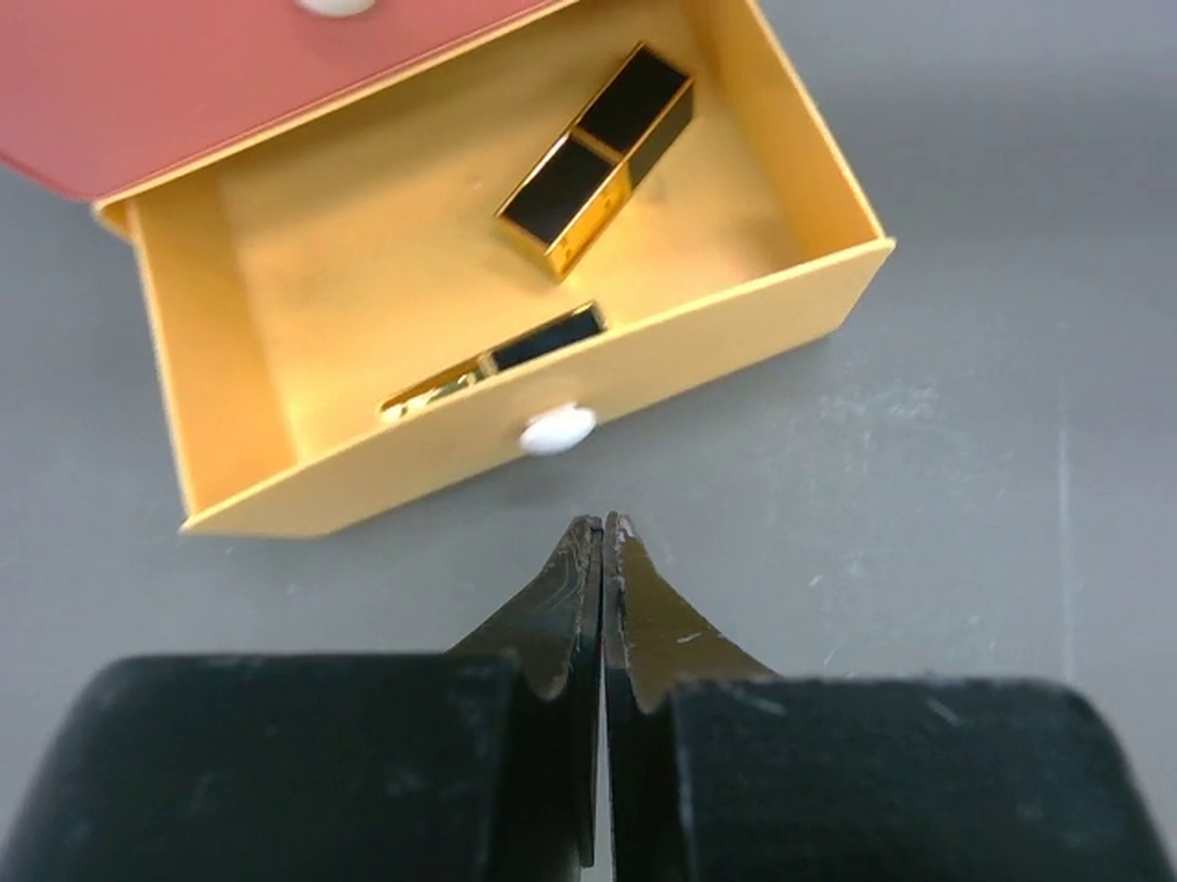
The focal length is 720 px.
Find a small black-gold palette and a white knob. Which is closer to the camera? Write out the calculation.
Small black-gold palette: pixel (582, 182), depth ≈ 22.1 cm
White knob: pixel (558, 430), depth ≈ 19.1 cm
Compare the depths: 19.1 < 22.1
Closer to the camera: white knob
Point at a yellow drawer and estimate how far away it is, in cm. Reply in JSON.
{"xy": [328, 265], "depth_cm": 25.5}
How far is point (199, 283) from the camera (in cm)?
22.2
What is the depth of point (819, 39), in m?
0.249
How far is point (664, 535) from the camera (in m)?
0.223
